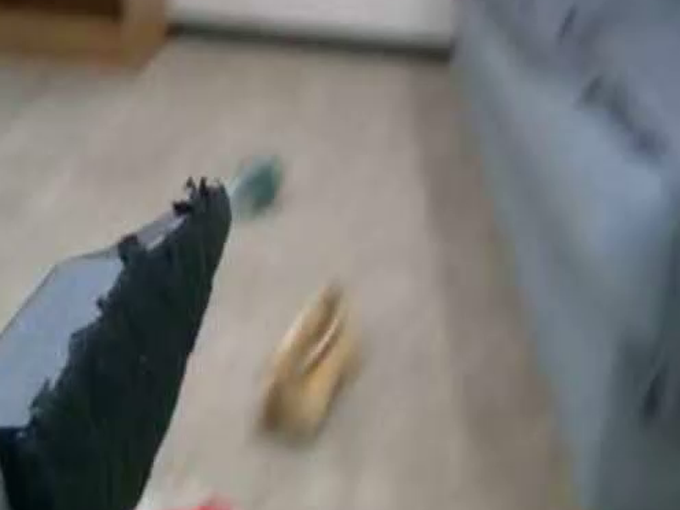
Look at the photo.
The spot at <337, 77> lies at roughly 180 cm from the camera.
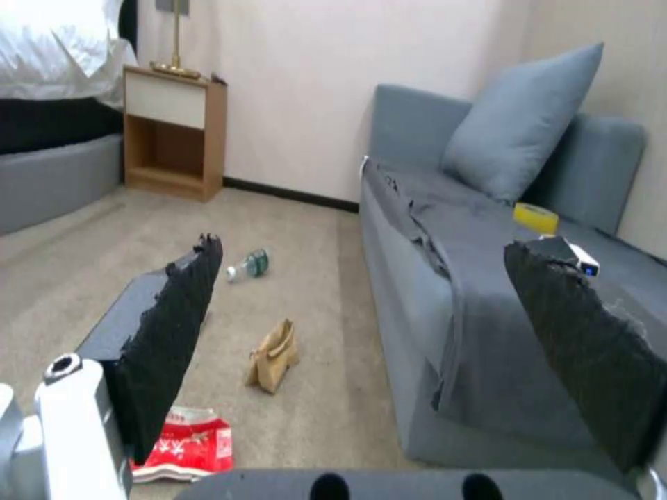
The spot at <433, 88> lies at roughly 189 cm from the camera.
